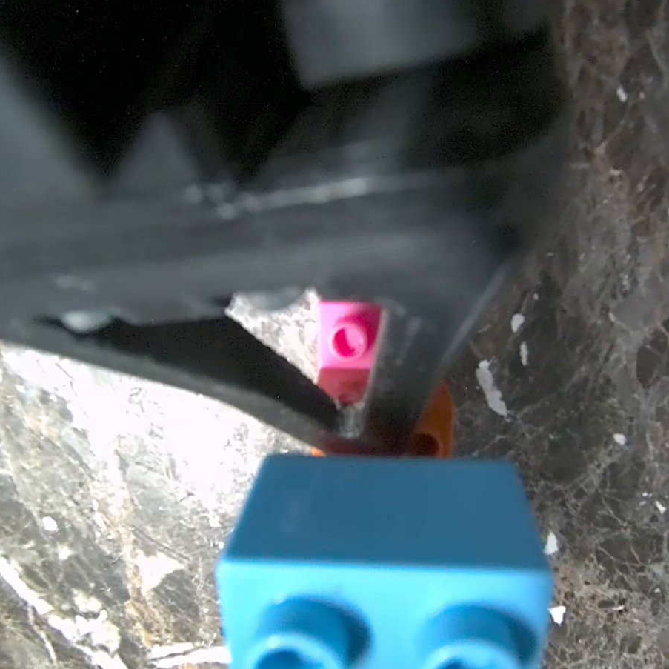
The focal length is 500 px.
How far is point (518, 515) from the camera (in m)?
0.05
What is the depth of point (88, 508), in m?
0.16
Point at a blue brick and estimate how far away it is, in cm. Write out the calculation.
Location: (383, 569)
Opposite edges: (223, 621), (548, 621)
Size in pixels = 548 - 223 = 325 px
Actual size ~ 3.2 cm
Depth = focal length * actual size / size in pixels = 500 * 3.2 / 325 = 4.9 cm
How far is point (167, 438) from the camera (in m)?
0.15
